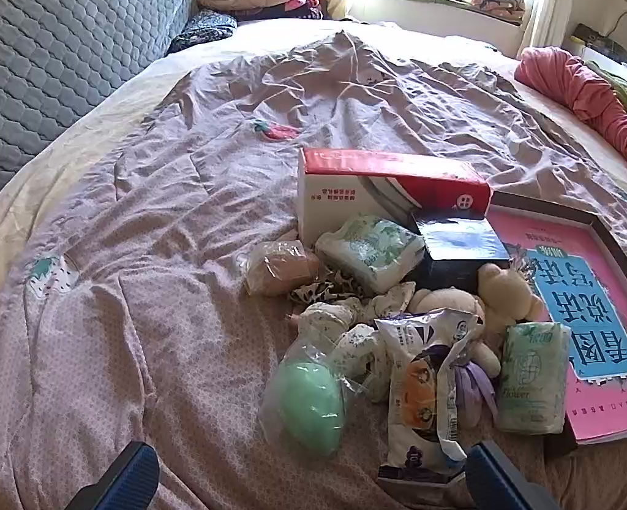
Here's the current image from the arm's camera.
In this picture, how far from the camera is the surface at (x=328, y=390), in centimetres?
Around 21.1 cm.
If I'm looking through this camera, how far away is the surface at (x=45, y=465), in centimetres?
Somewhere near 18.3 cm.
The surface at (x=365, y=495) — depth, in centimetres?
Close to 19.7 cm.
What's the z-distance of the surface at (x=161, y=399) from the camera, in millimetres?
233 mm or so.
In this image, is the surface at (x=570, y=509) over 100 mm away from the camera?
yes
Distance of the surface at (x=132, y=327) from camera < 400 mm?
yes
